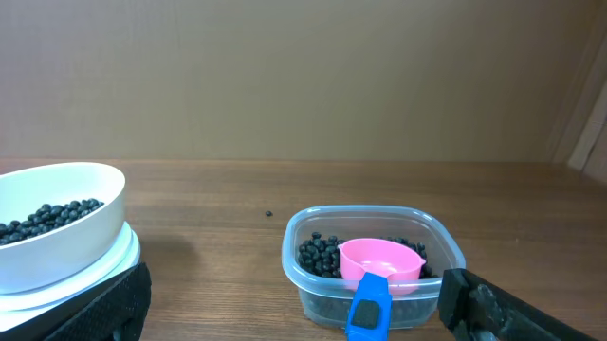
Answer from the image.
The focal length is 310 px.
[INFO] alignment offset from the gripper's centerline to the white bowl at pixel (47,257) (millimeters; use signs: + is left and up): 212, -101
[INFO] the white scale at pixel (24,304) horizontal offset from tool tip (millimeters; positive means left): 244
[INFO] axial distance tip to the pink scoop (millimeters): 171
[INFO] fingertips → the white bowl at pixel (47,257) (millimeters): 268
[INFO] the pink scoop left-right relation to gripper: right
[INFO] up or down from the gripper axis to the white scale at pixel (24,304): down
